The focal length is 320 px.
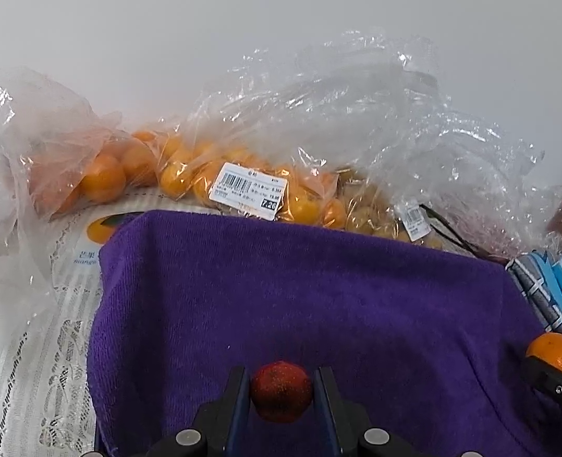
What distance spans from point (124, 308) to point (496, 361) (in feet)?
0.849

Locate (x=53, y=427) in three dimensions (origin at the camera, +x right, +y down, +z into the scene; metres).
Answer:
(-0.107, 0.085, 0.099)

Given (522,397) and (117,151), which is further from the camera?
(117,151)

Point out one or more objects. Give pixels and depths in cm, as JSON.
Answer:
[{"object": "small red fruit", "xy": [282, 391], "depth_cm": 10.5}]

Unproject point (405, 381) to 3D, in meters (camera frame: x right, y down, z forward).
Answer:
(0.077, 0.090, 0.169)

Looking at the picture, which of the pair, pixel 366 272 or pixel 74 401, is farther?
pixel 366 272

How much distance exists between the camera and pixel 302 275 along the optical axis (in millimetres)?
215

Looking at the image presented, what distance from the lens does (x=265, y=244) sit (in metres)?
0.205

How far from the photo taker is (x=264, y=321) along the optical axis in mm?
181

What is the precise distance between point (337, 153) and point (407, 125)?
0.096 meters

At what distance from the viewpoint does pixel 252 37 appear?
28.3 centimetres

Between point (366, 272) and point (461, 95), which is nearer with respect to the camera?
point (366, 272)

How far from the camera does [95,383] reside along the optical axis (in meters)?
0.094

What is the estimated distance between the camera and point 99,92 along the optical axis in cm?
27.9

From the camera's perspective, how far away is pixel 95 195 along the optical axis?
0.232 m

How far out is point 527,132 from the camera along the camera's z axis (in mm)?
386

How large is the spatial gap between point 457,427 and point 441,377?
1.45 inches
